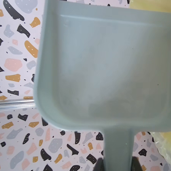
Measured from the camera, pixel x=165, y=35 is 12 cm away.
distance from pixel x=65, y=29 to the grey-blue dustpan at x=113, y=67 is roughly 6 cm
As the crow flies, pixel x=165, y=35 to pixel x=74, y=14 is 9 cm.
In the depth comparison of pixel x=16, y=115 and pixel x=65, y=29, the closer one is pixel x=65, y=29.
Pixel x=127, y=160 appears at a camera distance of 8 cm.
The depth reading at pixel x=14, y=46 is 52 cm.
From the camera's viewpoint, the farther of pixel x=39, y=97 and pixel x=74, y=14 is pixel x=74, y=14.
